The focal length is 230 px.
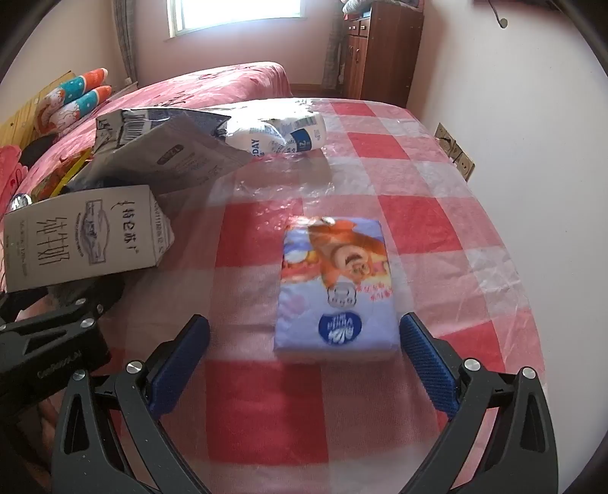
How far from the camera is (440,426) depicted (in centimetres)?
8.0

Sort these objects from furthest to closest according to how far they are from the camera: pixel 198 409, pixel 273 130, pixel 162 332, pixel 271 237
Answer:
pixel 273 130, pixel 271 237, pixel 162 332, pixel 198 409

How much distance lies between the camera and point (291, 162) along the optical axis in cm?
19.9

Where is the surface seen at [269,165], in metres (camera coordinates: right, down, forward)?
(-0.032, -0.077, 0.197)

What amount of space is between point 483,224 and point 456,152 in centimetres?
83.6

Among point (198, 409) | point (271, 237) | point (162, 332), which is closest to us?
point (198, 409)

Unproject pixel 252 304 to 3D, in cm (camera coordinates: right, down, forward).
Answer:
(-2.9, 2.8, 12.3)

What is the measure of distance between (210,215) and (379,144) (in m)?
0.184

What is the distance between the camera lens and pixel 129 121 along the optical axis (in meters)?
0.104

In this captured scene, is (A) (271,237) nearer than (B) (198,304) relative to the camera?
No

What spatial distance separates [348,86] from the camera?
153.4cm

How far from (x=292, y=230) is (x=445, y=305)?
101mm

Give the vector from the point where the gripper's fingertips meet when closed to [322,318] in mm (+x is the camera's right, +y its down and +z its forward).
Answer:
(6, -10, -38)

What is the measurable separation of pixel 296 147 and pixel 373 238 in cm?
11.8

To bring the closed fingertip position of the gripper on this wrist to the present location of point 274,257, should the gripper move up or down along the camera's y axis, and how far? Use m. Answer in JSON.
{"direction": "up", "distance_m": 0.033}

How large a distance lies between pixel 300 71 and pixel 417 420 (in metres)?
2.611

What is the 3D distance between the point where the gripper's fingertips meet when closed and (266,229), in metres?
0.063

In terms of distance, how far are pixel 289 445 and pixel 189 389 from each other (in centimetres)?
5.6

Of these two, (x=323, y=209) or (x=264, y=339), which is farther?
(x=323, y=209)

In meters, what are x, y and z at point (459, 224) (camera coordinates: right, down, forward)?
(0.124, -0.022, 0.159)

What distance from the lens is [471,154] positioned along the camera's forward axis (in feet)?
2.159

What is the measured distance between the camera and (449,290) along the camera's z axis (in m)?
0.126

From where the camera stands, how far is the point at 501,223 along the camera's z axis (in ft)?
1.757

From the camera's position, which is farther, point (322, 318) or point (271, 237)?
point (271, 237)

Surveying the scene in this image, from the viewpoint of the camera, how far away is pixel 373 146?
0.221 metres

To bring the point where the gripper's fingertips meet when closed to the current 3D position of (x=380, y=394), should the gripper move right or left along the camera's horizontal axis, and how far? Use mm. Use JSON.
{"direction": "right", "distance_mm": 35}

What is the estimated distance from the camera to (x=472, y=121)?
0.610 meters
